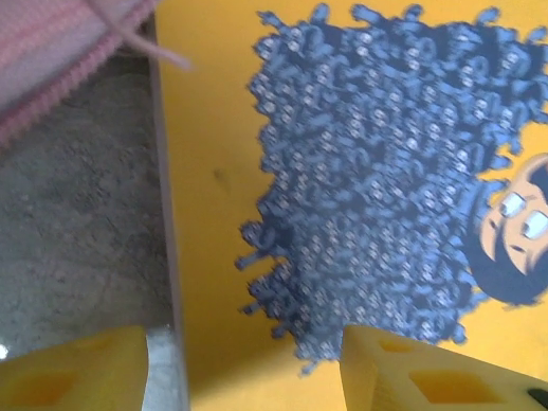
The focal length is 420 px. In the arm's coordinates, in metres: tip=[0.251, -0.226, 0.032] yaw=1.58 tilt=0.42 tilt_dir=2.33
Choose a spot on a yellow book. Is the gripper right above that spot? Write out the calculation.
Yellow book: pixel (367, 123)
Spot straight below the gripper: (235, 335)
Error right in the picture: about 0.030 m
Error up in the picture: about 0.050 m
Picture right, in the arm's axes = (cos(yaw), sin(yaw)) = (cos(1.58), sin(1.58)) = (-0.009, 1.000)
Picture up, in the arm's axes = (-sin(yaw), cos(yaw)) = (-1.000, -0.009)
Move = error right * picture right + error up * picture up = 0.030 * (-0.009, 1.000) + 0.050 * (-1.000, -0.009) = (-0.050, 0.030) m
Target = tip + move = (0.251, -0.226) + (-0.050, 0.030) = (0.201, -0.196) m
Length of the move = sqrt((-0.050)^2 + 0.030^2) = 0.058 m
Lined up (within 0.02 m)? 0.058 >= 0.02, so no
